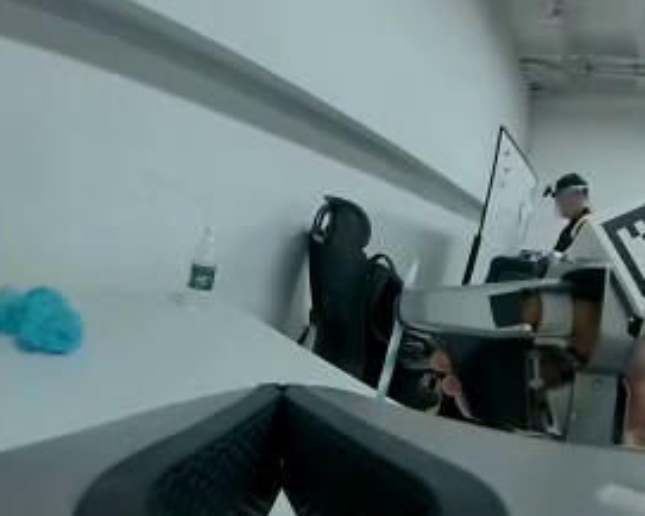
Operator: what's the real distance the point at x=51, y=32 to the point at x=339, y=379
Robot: 1.08 metres
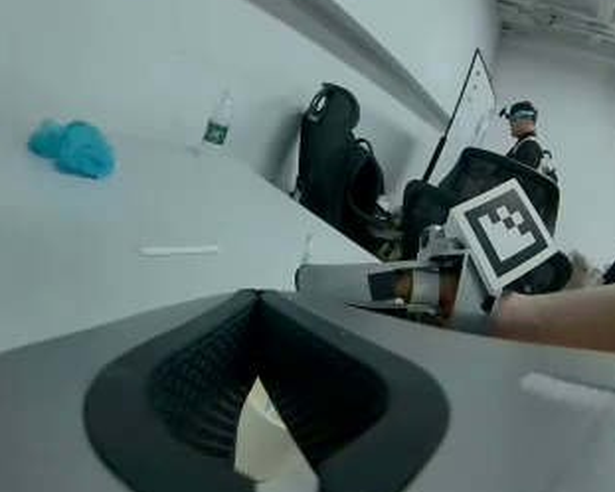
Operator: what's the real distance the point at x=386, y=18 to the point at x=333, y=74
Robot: 0.42 metres
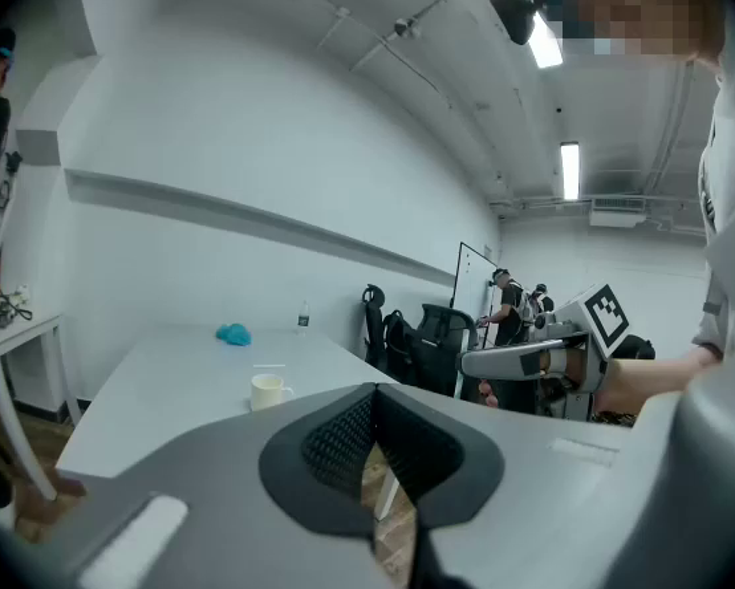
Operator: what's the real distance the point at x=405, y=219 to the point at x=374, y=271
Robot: 0.60 metres
